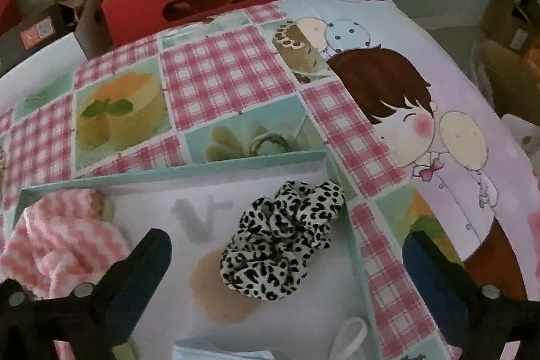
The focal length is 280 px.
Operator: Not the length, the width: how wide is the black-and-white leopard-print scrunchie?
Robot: 5.5 centimeters
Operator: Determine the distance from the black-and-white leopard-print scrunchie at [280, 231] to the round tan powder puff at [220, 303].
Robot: 6.9 centimeters
